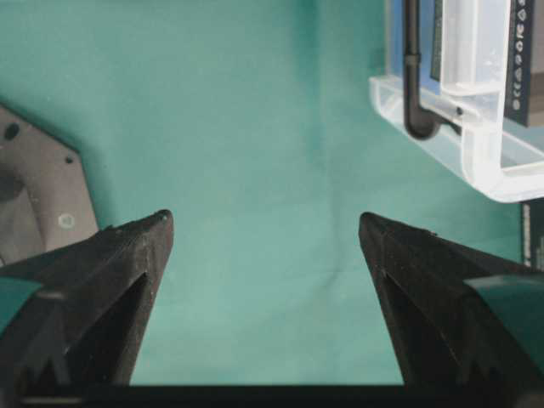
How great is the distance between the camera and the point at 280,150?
431mm

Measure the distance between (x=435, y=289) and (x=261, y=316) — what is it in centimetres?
39.5

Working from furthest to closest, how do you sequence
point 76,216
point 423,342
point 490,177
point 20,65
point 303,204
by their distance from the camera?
point 303,204 > point 76,216 > point 20,65 > point 490,177 > point 423,342

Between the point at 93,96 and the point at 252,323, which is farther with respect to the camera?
the point at 252,323

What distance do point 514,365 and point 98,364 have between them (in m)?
0.089

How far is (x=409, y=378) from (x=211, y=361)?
0.400 m

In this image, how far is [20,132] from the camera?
0.380m

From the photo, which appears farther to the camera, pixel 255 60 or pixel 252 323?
pixel 252 323

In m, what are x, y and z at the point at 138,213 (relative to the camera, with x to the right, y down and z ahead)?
(-0.099, 0.011, 0.432)

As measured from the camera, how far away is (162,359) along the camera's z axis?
493mm

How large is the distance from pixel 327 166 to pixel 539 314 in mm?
356

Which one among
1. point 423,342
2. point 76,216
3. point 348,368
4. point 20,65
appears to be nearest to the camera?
point 423,342

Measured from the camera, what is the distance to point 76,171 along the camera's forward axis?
398 millimetres

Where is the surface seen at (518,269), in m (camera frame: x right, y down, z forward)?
(0.051, 0.014, 0.108)

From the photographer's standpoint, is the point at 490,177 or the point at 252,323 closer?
the point at 490,177

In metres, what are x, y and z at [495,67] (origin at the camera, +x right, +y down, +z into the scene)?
(0.105, -0.060, 0.244)

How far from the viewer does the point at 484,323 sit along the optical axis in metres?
0.090

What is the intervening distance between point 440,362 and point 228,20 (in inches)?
12.43

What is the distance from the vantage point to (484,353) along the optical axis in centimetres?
9.0

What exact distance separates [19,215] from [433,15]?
30.4 cm

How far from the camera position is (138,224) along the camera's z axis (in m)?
0.145

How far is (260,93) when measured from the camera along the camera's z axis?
411 mm

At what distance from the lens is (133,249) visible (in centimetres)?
12.8
